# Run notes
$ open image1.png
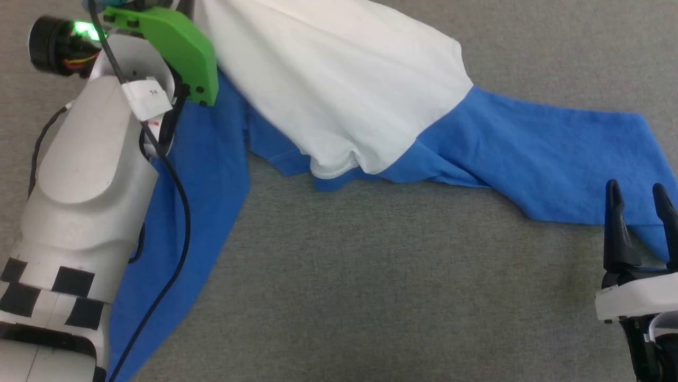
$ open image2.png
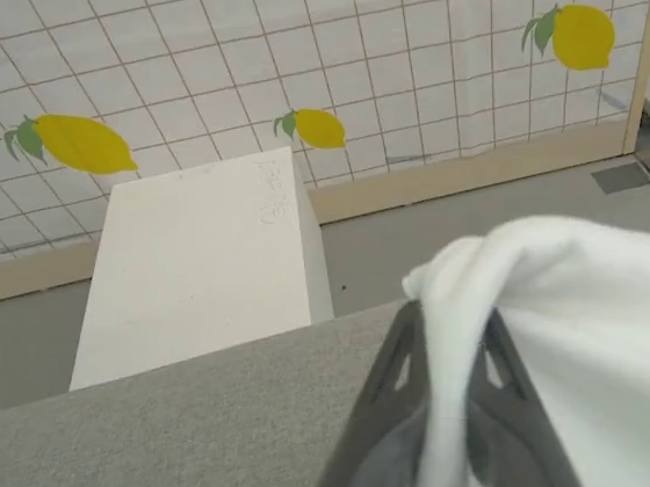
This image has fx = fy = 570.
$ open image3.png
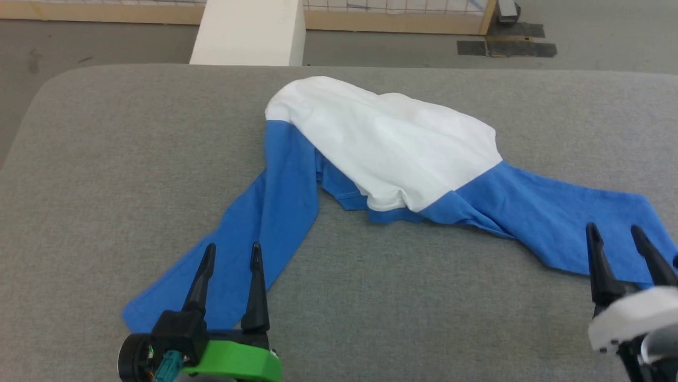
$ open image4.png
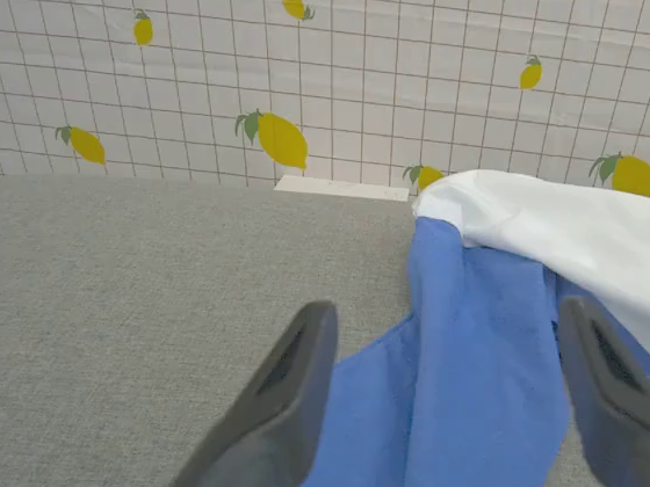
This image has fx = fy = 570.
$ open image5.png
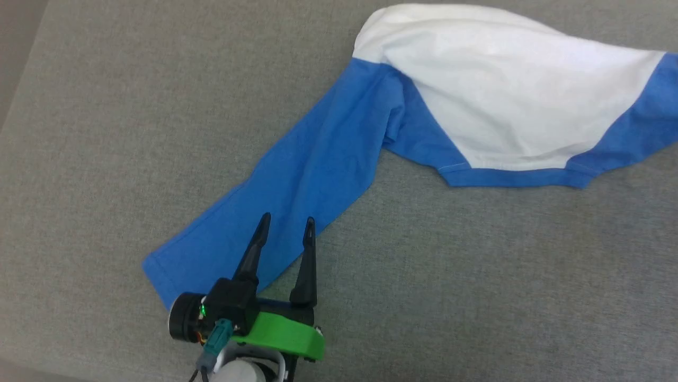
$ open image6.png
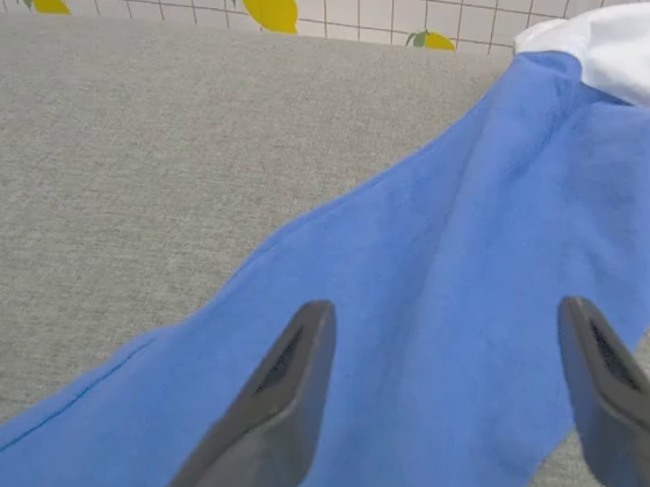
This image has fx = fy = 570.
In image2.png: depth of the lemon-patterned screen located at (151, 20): 24 inches.
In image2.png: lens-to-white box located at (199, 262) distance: 24 inches.
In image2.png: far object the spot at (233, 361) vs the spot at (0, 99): The spot at (0, 99).
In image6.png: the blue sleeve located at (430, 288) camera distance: 7 inches.
